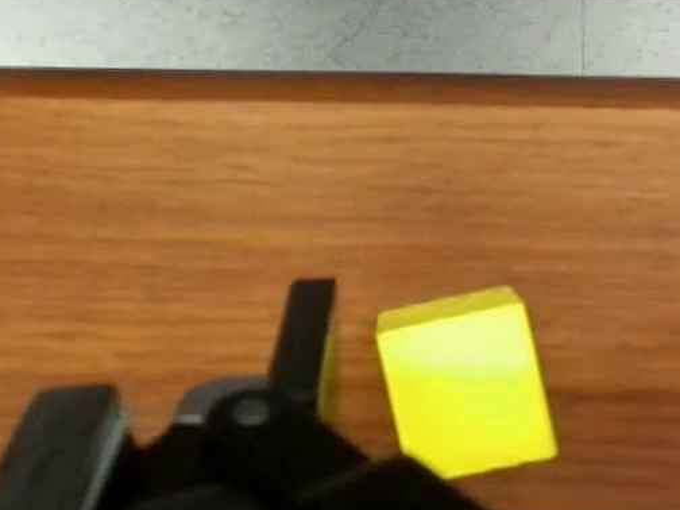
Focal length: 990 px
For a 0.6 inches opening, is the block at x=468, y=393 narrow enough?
nope

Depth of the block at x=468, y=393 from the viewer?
20.6 centimetres

